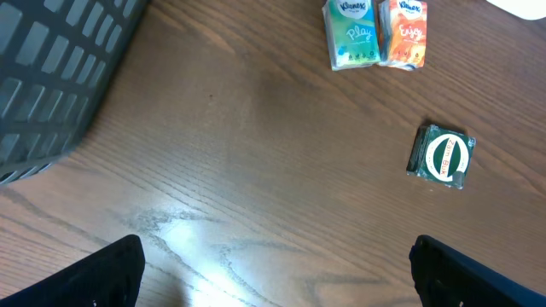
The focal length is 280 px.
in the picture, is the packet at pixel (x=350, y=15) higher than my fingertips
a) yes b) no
a
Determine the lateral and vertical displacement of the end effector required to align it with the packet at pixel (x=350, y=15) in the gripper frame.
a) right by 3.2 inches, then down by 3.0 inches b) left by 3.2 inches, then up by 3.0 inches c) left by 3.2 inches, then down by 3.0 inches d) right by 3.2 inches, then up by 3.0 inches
d
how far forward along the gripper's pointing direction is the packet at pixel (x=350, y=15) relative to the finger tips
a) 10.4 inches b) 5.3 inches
a
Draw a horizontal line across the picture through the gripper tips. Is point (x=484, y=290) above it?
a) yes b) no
b
